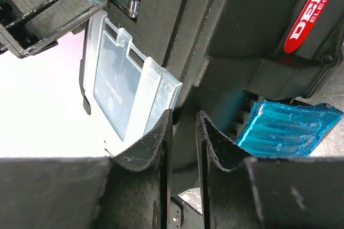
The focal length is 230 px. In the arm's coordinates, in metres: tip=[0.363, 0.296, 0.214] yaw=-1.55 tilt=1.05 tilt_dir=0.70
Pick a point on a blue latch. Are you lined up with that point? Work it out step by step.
Blue latch: pixel (289, 129)
Spot straight below the gripper: (184, 115)
Gap right in the image ≈ 0.036 m
Gap up in the image ≈ -0.019 m
Image right, in the arm's axes = (cos(yaw), sin(yaw)) = (cos(-1.55), sin(-1.55)) = (0.021, -1.000)
Image up, in the arm's axes = (-sin(yaw), cos(yaw)) = (1.000, 0.021)
Move = gap right × image right + gap up × image up = 0.036 × (0.021, -1.000) + (-0.019) × (1.000, 0.021) = (-0.018, -0.036) m
Goal = tip + move = (0.363, 0.296) + (-0.018, -0.036) = (0.345, 0.260) m
Length of the move = √((-0.018)² + (-0.036)²) = 0.040 m
Lined up (within 0.02 m)? 0.040 ≥ 0.02, so no
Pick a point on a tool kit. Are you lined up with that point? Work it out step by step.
Tool kit: pixel (236, 16)
Spot straight below the gripper: (184, 115)
Gap right in the image ≈ 0.035 m
Gap up in the image ≈ 0.058 m
Image right, in the arm's axes = (cos(yaw), sin(yaw)) = (cos(-1.55), sin(-1.55)) = (0.021, -1.000)
Image up, in the arm's axes = (-sin(yaw), cos(yaw)) = (1.000, 0.021)
Move = gap right × image right + gap up × image up = 0.035 × (0.021, -1.000) + 0.058 × (1.000, 0.021) = (0.059, -0.034) m
Goal = tip + move = (0.363, 0.296) + (0.059, -0.034) = (0.422, 0.262) m
Length of the move = √(0.059² + (-0.034)²) = 0.068 m
Lined up (within 0.02 m)? 0.068 ≥ 0.02, so no
